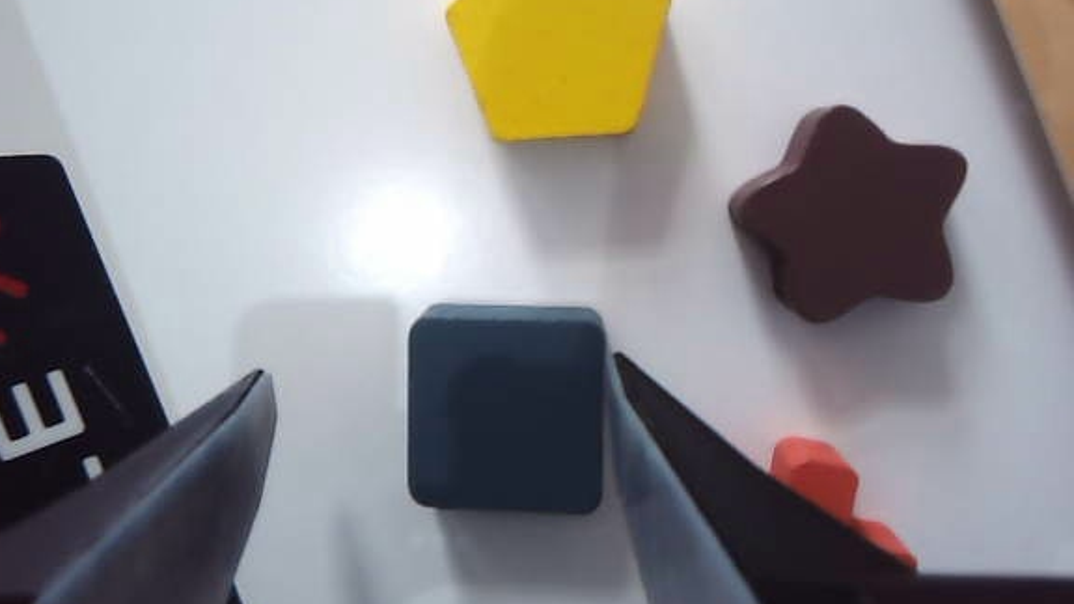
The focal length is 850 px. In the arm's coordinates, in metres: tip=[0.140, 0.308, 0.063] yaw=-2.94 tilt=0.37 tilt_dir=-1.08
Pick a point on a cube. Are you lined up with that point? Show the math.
Cube: pixel (509, 409)
Where the gripper would land: (439, 382)
Error right in the image ≈ 0.012 m
Error up in the image ≈ -0.003 m
Image right, in the arm's axes = (cos(yaw), sin(yaw)) = (cos(-2.94), sin(-2.94)) = (-0.980, -0.200)
Image up, in the arm's axes = (-sin(yaw), cos(yaw)) = (0.200, -0.980)
Move = error right * image right + error up * image up = 0.012 * (-0.980, -0.200) + (-0.003) * (0.200, -0.980) = (-0.012, 0.001) m
Target = tip + move = (0.140, 0.308) + (-0.012, 0.001) = (0.128, 0.309) m
Distance to move = sqrt((-0.012)^2 + 0.001^2) = 0.012 m
Lined up (within 0.02 m)? 0.012 < 0.02, so yes
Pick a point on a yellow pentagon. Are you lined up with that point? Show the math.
Yellow pentagon: pixel (556, 32)
Where the gripper would land: (439, 382)
Error right in the image ≈ 0.015 m
Error up in the image ≈ 0.057 m
Image right, in the arm's axes = (cos(yaw), sin(yaw)) = (cos(-2.94), sin(-2.94)) = (-0.980, -0.200)
Image up, in the arm's axes = (-sin(yaw), cos(yaw)) = (0.200, -0.980)
Move = error right * image right + error up * image up = 0.015 * (-0.980, -0.200) + 0.057 * (0.200, -0.980) = (-0.003, -0.059) m
Target = tip + move = (0.140, 0.308) + (-0.003, -0.059) = (0.137, 0.249) m
Distance to move = sqrt((-0.003)^2 + (-0.059)^2) = 0.059 m
Lined up (within 0.02 m)? 0.059 >= 0.02, so no
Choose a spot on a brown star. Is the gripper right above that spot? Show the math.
Brown star: pixel (851, 211)
Where the gripper would land: (439, 382)
Error right in the image ≈ 0.062 m
Error up in the image ≈ 0.033 m
Image right, in the arm's axes = (cos(yaw), sin(yaw)) = (cos(-2.94), sin(-2.94)) = (-0.980, -0.200)
Image up, in the arm's axes = (-sin(yaw), cos(yaw)) = (0.200, -0.980)
Move = error right * image right + error up * image up = 0.062 * (-0.980, -0.200) + 0.033 * (0.200, -0.980) = (-0.054, -0.045) m
Target = tip + move = (0.140, 0.308) + (-0.054, -0.045) = (0.086, 0.263) m
Distance to move = sqrt((-0.054)^2 + (-0.045)^2) = 0.070 m
Lined up (within 0.02 m)? 0.070 >= 0.02, so no
